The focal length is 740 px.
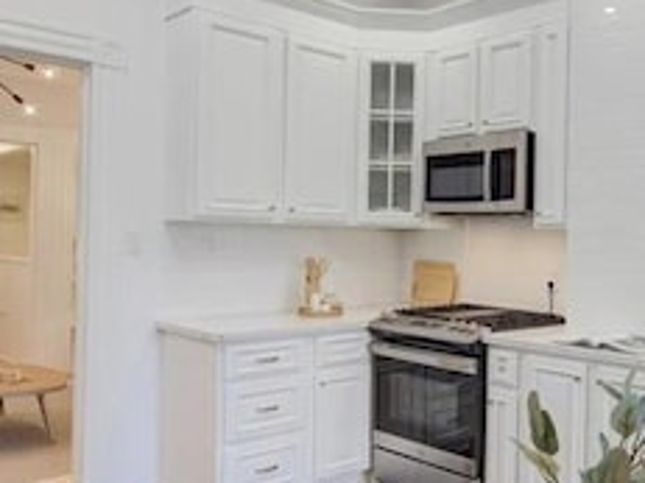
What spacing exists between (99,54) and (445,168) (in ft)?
5.96

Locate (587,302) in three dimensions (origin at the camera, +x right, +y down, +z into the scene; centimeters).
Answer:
(129, 30, 343)

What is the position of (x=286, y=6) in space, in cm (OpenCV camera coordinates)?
(-15, -129, 431)

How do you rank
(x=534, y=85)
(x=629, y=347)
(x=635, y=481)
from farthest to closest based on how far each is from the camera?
(x=534, y=85) > (x=629, y=347) > (x=635, y=481)

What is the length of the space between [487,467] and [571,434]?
22.8 inches

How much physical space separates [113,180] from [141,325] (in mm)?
750

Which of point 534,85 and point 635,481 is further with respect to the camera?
point 534,85

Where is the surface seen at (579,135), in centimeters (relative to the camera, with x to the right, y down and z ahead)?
(127, -53, 348)

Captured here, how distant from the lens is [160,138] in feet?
14.1

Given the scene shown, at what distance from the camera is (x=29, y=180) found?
8615 millimetres

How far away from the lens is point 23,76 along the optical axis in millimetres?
7314

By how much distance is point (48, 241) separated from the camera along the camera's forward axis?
7.86 meters

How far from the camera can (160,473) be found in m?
4.26

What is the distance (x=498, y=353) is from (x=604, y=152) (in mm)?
1094

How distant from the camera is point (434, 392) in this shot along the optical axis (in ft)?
12.3

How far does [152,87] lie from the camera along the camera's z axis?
4.28 metres

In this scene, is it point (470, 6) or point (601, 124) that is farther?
point (470, 6)

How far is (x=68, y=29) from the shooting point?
407 centimetres

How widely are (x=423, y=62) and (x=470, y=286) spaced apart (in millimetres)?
1406

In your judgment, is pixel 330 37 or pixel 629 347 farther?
pixel 330 37

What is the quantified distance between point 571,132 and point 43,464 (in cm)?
367

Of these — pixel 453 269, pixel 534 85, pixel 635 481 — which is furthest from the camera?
pixel 453 269

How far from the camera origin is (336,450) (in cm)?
406
